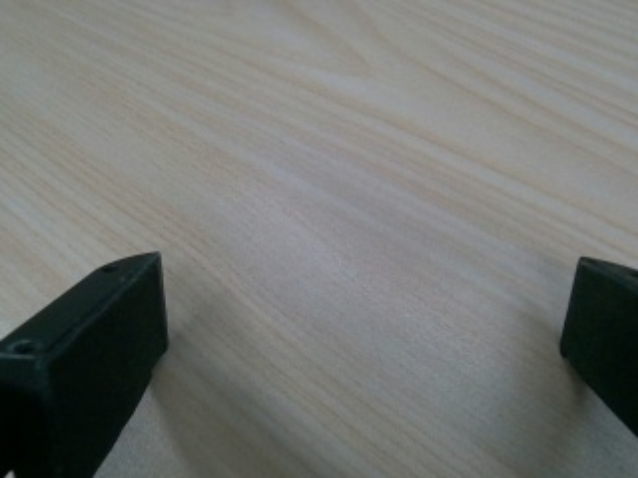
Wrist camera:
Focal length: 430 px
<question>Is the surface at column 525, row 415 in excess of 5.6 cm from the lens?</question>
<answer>yes</answer>
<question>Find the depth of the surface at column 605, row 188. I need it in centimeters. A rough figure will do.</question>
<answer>about 12 cm</answer>
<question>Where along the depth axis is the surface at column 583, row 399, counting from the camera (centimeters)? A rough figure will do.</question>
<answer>about 9 cm</answer>
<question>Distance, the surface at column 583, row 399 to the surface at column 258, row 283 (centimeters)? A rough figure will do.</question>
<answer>about 8 cm</answer>
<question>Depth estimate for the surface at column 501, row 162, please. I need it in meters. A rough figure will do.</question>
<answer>about 0.12 m</answer>
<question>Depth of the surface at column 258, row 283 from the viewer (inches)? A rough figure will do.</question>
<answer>about 4 in</answer>
